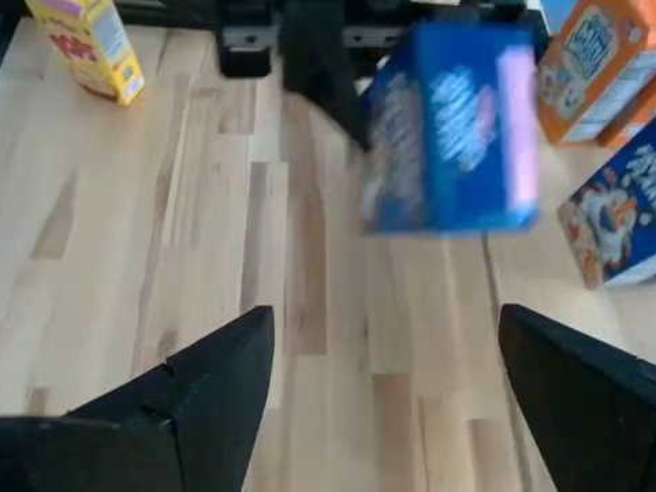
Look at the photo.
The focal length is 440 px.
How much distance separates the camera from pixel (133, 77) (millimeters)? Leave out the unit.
544
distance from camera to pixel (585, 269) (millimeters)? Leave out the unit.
326
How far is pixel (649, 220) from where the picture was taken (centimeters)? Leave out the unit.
26.6
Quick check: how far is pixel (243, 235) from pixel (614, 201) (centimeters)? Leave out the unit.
35.0
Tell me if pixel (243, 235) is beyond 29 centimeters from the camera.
yes
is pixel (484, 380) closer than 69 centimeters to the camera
yes
